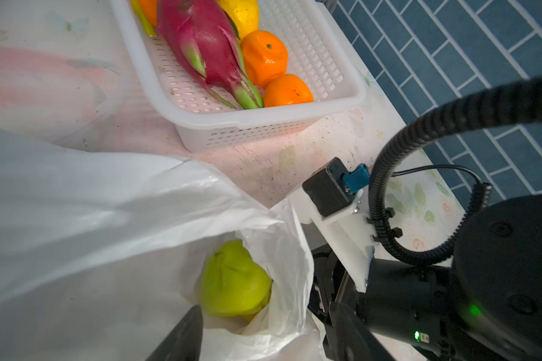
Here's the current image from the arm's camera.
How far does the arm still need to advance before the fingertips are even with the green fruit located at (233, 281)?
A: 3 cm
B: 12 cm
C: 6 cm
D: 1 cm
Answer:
C
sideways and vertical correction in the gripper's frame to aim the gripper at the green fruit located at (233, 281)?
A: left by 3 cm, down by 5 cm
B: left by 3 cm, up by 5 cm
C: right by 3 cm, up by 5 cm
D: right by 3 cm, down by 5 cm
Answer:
A
